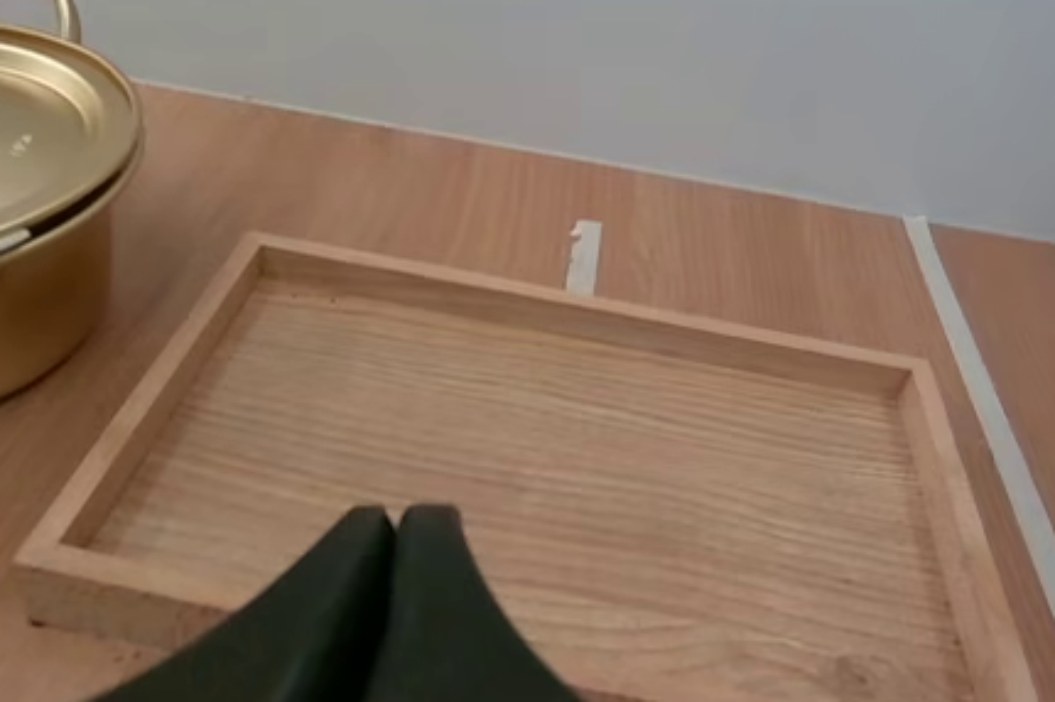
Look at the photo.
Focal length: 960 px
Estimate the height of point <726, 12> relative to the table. 8.8 centimeters
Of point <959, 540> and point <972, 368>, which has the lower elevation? point <972, 368>
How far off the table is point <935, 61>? 8.2 centimeters
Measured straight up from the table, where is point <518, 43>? 5.6 centimeters
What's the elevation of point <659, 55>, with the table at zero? 6.2 centimeters
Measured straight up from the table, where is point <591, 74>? 4.7 centimeters
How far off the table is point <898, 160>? 3.0 centimeters
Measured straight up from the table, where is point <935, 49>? 8.8 centimeters
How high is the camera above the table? 23.2 centimeters
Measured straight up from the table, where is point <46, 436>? 0.0 centimeters
